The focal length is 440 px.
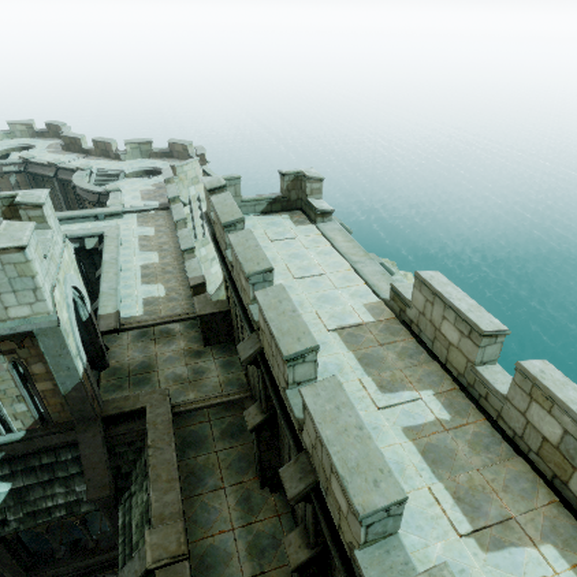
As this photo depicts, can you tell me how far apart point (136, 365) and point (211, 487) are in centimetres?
628

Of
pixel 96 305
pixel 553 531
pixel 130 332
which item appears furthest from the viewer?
pixel 96 305

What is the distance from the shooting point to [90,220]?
29.1 metres

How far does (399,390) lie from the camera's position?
8117 mm

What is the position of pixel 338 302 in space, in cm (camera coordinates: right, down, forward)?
(127, 40, 1096)

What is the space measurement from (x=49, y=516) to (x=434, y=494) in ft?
39.3

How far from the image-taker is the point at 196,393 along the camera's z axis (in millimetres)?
14876

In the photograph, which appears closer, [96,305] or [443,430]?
[443,430]

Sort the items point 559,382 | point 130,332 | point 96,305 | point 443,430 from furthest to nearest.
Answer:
point 96,305
point 130,332
point 443,430
point 559,382

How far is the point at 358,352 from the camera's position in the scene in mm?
9212

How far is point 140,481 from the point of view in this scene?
1268 cm

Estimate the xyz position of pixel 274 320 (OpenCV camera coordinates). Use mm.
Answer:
(-245, 615, 8008)

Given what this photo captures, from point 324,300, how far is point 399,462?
16.9 feet

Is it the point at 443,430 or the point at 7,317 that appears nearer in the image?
the point at 443,430

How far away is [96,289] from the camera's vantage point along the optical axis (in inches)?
1105

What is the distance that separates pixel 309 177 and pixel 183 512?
36.4 feet

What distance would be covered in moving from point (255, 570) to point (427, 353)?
6469 millimetres

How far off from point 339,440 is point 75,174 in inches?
1446

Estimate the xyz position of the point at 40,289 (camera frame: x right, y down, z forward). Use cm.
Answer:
(-585, 8, 1092)

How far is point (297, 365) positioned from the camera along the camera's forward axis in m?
7.33

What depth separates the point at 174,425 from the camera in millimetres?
13706

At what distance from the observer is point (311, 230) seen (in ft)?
48.9

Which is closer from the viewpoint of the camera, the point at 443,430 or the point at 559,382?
the point at 559,382
